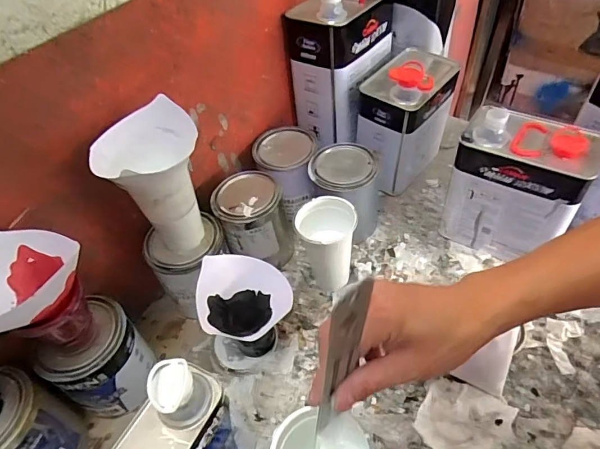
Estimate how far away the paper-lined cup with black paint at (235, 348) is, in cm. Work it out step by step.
Endpoints: (242, 255), (242, 372)
Actual size ~ 15.7 cm
Size in the image = 372 - 255 = 117 px
Focal length ~ 430 px
Distance from the camera = focal length * actual size / size in the image = 430 * 15.7 / 117 = 57.7 cm
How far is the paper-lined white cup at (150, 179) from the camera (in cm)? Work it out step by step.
Endpoints: (98, 137), (202, 241)
Actual size ~ 18.0 cm
Size in the image = sqrt((202 - 98)**2 + (241 - 137)**2) = 147 px
Distance from the camera = focal length * actual size / size in the image = 430 * 18.0 / 147 = 52.7 cm
